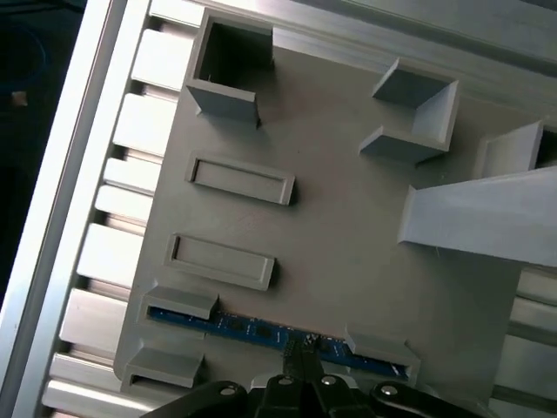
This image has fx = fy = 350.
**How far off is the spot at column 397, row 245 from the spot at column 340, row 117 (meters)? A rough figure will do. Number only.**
0.08

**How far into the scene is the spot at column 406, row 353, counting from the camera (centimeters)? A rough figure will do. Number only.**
18

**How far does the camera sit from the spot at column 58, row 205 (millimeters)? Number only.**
201

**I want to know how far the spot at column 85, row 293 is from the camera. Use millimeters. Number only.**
201

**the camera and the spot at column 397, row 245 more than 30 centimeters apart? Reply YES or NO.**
NO

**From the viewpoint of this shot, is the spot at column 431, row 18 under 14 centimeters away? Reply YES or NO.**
NO

